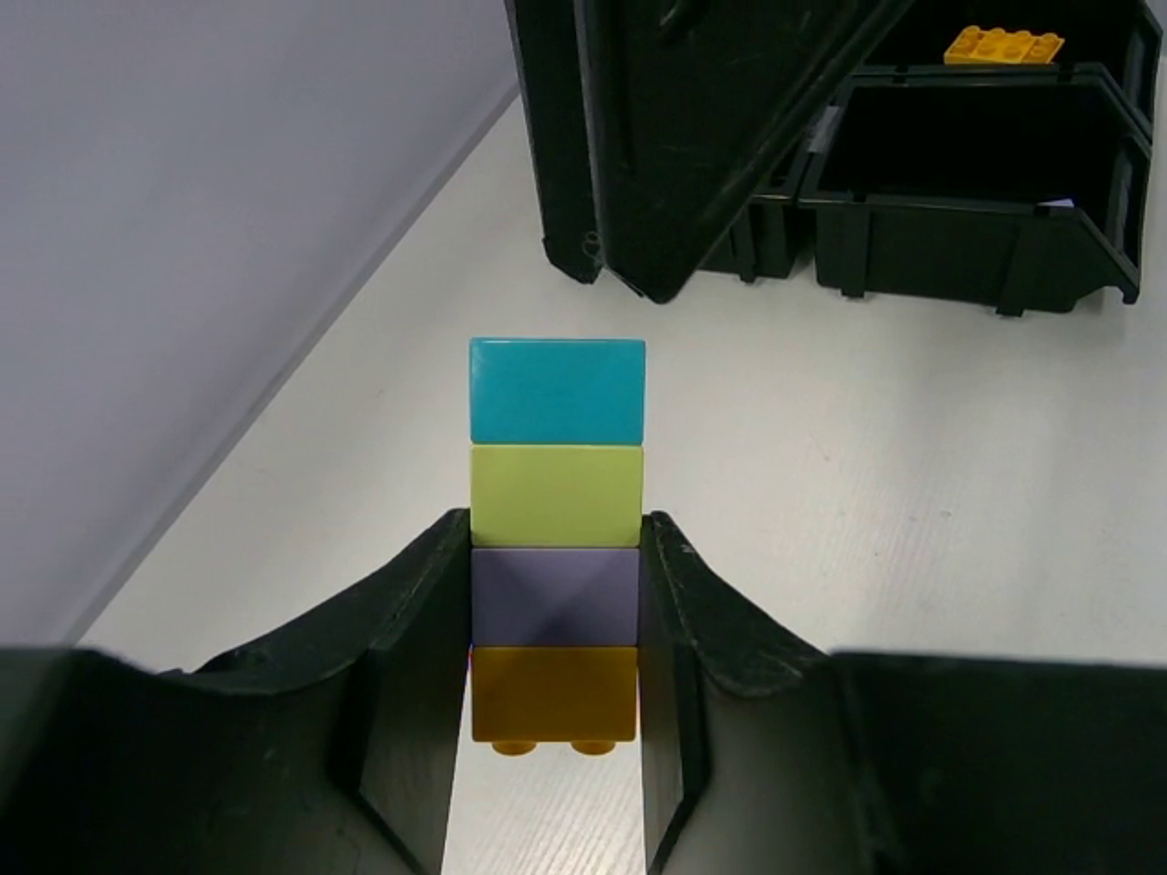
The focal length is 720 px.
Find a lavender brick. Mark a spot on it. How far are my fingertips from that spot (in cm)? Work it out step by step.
Where the fingertips would meet: at (549, 530), depth ≈ 14.9 cm
Lavender brick: at (549, 597), depth ≈ 12.9 cm
Ahead = object depth − fingertip depth = 12.9 − 14.9 = -2.0 cm
Right of the fingertips ≈ 0.1 cm
Down from the fingertips ≈ 1.0 cm
Straight-line distance = √(ahead² + right² + down²) = √((-2.0)² + 0.1² + 1.0²) = 2.2 cm
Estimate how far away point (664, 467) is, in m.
0.43
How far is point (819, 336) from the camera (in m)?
0.45
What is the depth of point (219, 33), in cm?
48.8
